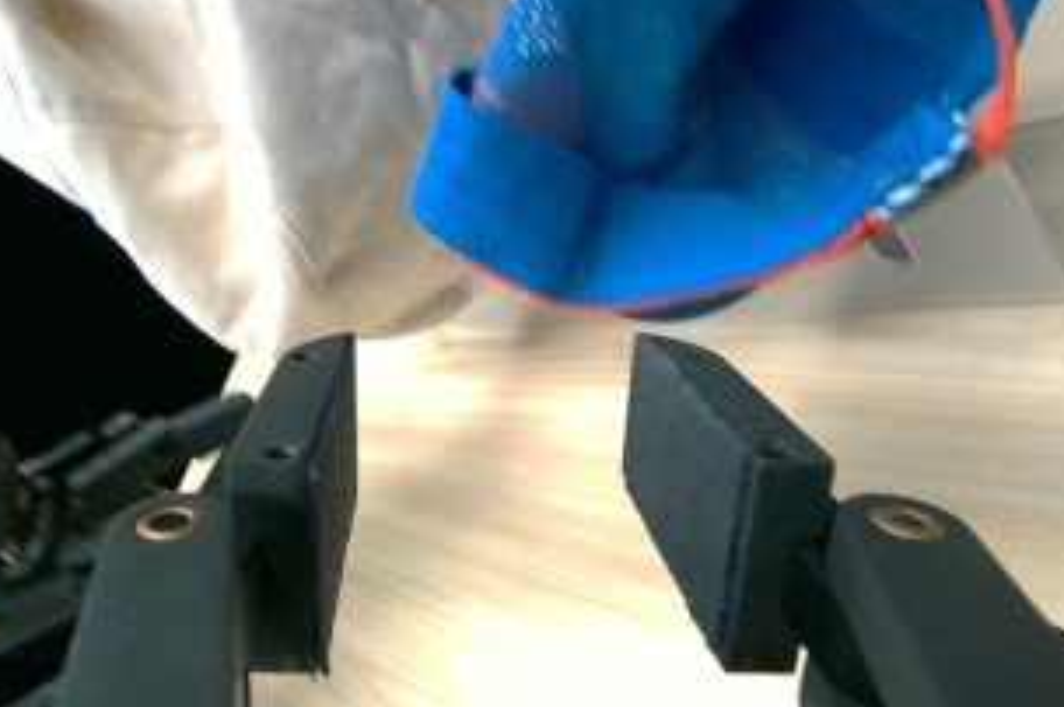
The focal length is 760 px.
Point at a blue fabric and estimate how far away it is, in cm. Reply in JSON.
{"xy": [726, 85], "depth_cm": 18.6}
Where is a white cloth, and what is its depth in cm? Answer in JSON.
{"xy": [197, 68], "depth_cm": 22.8}
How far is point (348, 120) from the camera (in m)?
0.23
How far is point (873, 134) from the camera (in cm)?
17.3
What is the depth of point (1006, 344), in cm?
21.1
